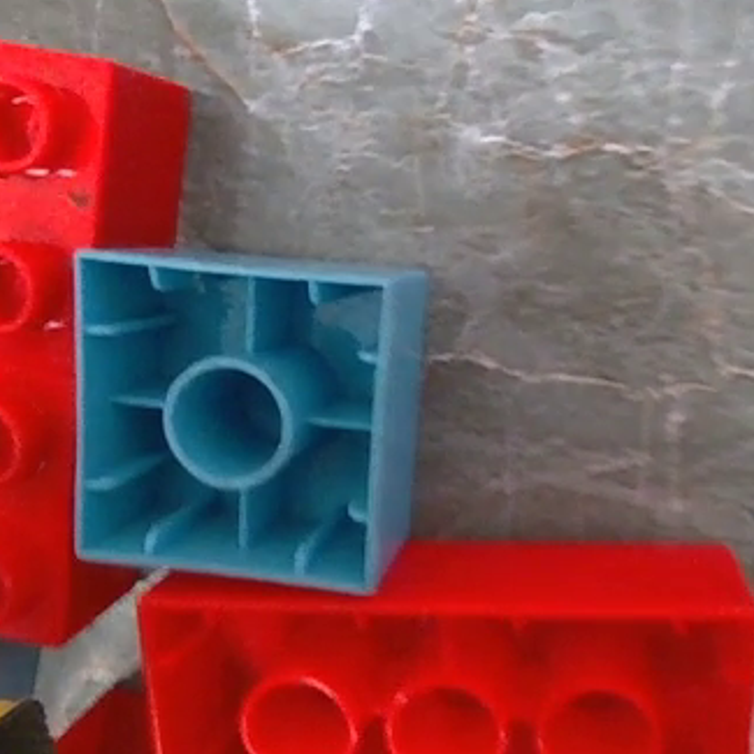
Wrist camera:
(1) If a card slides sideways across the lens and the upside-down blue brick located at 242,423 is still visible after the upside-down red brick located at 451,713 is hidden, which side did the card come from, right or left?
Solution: right
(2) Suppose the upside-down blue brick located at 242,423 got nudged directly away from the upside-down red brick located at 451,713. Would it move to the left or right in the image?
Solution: left
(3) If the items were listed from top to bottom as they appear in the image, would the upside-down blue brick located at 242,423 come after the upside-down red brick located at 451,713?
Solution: no
